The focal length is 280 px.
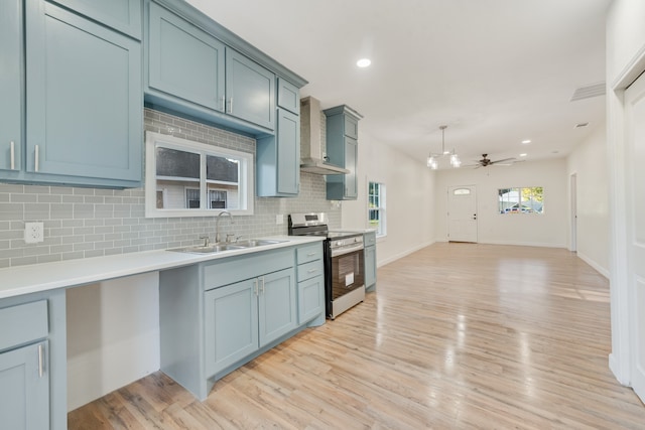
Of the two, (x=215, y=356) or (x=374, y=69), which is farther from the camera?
(x=374, y=69)

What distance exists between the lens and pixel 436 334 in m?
2.74

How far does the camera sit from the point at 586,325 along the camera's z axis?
2883 mm

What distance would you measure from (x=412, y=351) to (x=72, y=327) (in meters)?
2.47

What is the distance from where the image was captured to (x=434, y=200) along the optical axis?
34.2 feet

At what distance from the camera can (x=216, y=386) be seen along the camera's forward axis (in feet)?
6.49

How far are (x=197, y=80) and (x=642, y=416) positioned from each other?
3.62 m

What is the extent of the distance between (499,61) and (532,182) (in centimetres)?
760

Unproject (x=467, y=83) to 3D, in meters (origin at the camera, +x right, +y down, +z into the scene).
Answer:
(1.72, -1.57, 3.33)

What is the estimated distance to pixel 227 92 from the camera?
2.33 metres

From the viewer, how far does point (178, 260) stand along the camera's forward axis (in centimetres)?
169

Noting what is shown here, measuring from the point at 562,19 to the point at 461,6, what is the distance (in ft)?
2.98

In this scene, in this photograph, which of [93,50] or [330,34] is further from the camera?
[330,34]

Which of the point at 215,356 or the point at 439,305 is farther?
the point at 439,305

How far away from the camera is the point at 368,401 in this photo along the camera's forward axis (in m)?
1.80

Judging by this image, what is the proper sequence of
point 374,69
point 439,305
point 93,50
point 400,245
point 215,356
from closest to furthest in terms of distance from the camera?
point 93,50, point 215,356, point 374,69, point 439,305, point 400,245

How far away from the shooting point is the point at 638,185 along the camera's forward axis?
5.77ft

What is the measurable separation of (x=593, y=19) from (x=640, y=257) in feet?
6.22

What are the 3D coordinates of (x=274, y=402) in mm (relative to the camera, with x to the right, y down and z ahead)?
(-309, 1211, 1809)

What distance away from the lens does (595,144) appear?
17.8ft

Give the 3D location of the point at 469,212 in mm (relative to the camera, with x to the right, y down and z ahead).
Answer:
(5134, -71, 9797)

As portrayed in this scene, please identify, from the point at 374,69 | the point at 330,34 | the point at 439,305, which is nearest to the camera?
the point at 330,34

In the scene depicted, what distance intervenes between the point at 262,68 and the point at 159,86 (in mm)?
1083
